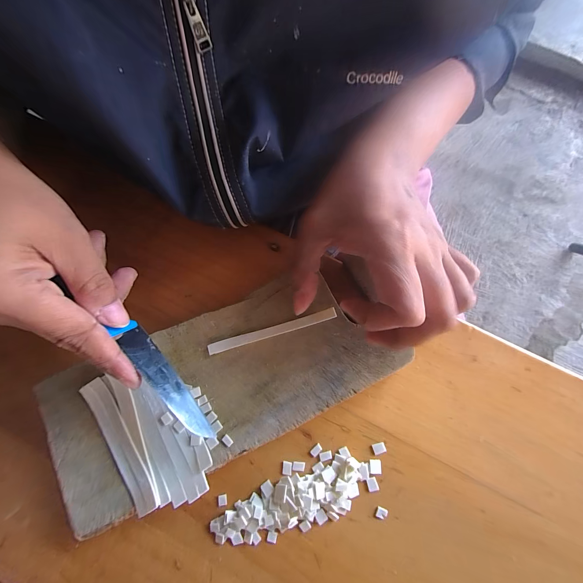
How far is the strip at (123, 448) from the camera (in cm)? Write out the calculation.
Opposite edges: (90, 381), (151, 512)
Real span ≈ 9.5 cm
Span in the image = sqrt((151 - 90)^2 + (512 - 381)^2) = 145 px
Focal length ≈ 270 px
Distance = focal length * real span / span in the image = 270 * 9.5 / 145 = 17.7 cm
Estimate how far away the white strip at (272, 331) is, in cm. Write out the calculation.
Opposite edges: (207, 350), (336, 312)
Real span ≈ 9.6 cm
Span in the image = sqrt((336 - 207)^2 + (350 - 312)^2) = 134 px
Distance = focal length * real span / span in the image = 270 * 9.6 / 134 = 19.3 cm
